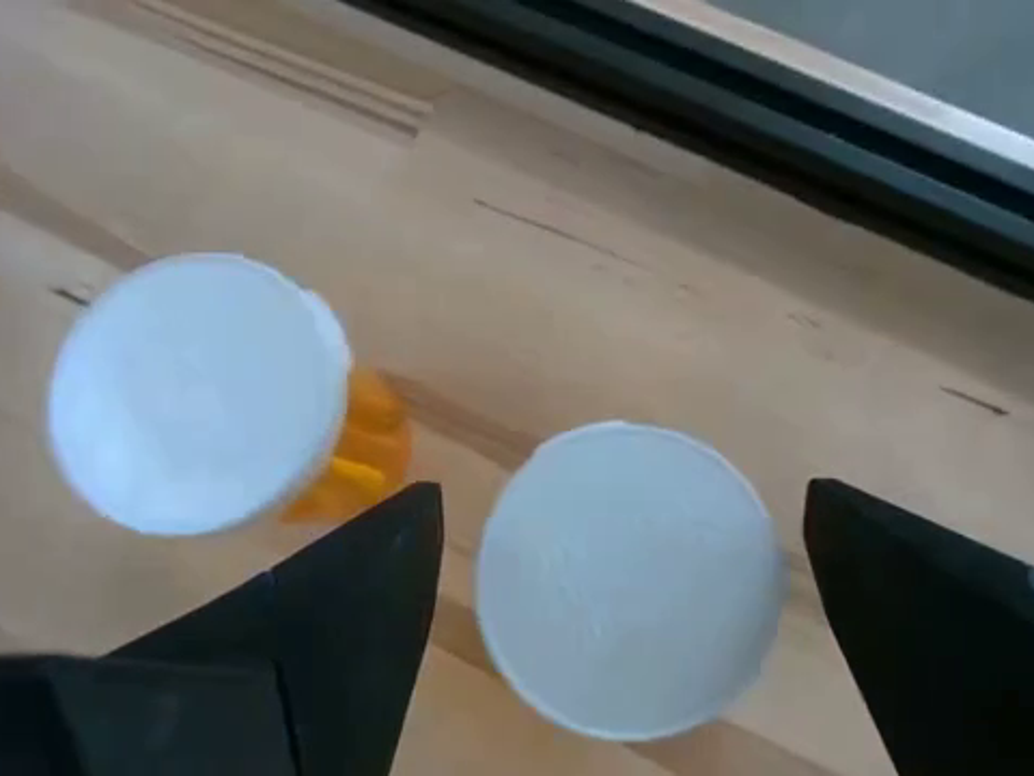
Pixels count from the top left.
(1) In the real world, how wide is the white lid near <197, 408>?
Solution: ~1.7 inches
